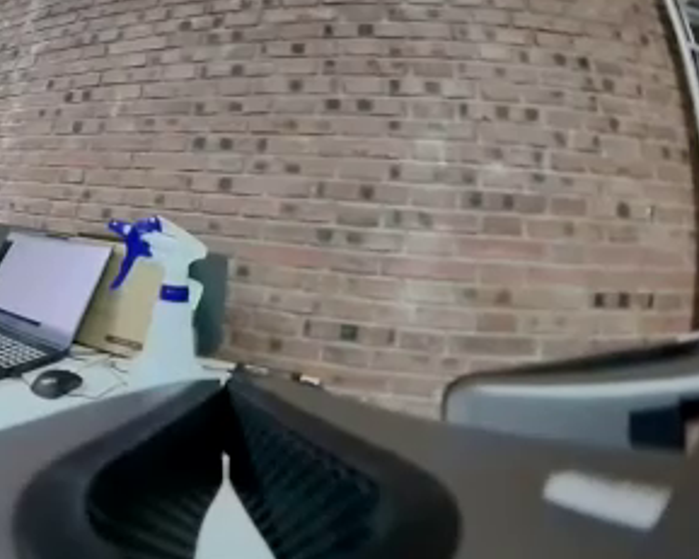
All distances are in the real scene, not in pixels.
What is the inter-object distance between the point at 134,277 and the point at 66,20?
107.7 centimetres

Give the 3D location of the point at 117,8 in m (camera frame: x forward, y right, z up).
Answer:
(0.827, -0.720, 0.911)

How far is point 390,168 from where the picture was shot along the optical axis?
0.908m

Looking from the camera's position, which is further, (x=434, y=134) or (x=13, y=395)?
(x=434, y=134)

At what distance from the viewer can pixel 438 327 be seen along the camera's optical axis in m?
0.933

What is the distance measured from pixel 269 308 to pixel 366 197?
0.362 m

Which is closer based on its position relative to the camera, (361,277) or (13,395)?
(13,395)

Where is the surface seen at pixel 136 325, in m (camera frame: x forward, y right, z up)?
(0.659, -0.416, -0.110)

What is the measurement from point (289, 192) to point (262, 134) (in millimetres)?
175

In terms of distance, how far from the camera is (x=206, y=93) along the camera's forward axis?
868 millimetres

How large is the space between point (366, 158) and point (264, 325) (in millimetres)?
485

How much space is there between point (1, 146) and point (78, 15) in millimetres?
580

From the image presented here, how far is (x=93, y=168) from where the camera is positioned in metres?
0.856

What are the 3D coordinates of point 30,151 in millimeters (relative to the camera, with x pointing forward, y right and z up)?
(836, -1032, 397)

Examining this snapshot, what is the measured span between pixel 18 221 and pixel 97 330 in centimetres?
64.2

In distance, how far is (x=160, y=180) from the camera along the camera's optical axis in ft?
2.858

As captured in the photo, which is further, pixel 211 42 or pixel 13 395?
pixel 211 42

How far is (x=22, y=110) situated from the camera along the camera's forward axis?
82.2 centimetres

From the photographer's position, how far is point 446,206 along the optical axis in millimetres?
921

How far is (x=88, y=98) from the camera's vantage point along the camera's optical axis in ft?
2.758

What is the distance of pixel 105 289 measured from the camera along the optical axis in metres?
0.659
